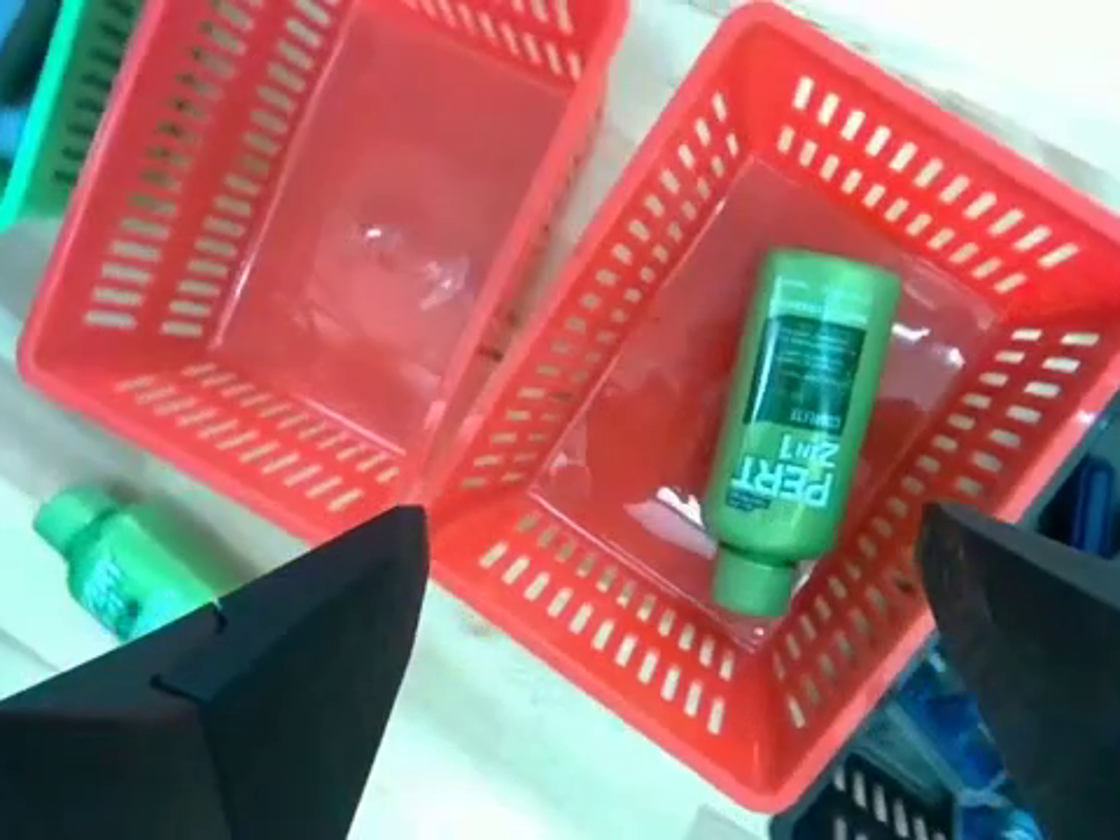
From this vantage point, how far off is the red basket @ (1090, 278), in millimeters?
173 millimeters
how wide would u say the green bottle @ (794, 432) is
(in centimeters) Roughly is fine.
4 centimeters
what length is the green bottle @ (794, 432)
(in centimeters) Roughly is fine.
10 centimeters
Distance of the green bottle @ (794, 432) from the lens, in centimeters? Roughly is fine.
20 centimeters
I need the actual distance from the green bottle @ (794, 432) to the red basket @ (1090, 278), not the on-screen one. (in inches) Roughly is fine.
3 inches
